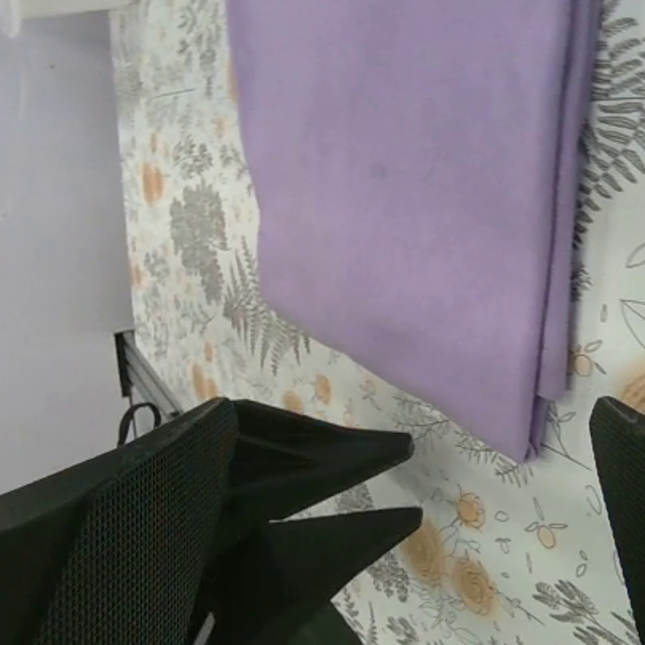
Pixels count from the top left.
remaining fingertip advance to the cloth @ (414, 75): 14.8 cm
